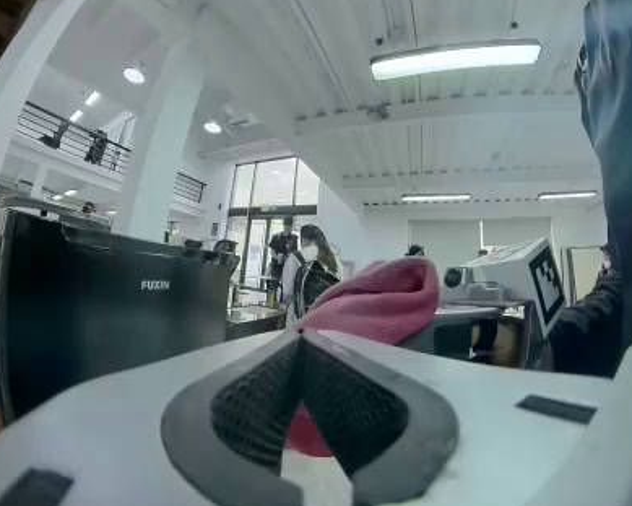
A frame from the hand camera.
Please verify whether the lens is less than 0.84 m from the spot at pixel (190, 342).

yes

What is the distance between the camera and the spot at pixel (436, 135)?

2.69 m

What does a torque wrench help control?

How tightly a bolt is fastened.

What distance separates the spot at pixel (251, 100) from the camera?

1.90 m

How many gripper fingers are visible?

There are two gripper fingers.

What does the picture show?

A gripper holds a pink cloth over a white surface in a bright, high-ceilinged room with people in the background.

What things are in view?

A pink cloth, a black FUXIN appliance, a white box with a black-and-white marker, people, a white column, railings and ceiling lights are in view.

